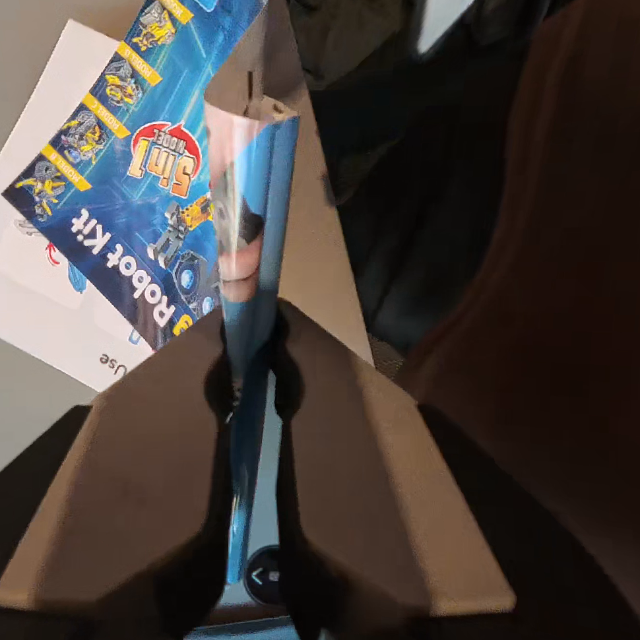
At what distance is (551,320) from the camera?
0.649 ft

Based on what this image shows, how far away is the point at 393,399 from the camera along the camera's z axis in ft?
0.323

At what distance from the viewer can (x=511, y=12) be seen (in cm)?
54.0

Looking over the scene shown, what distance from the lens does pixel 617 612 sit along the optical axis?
0.066 meters

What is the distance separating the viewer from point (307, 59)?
543 millimetres

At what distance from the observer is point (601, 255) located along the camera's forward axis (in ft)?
0.620

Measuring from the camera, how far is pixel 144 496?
0.073m

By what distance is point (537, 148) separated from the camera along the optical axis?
224mm

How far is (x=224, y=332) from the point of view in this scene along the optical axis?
113 millimetres
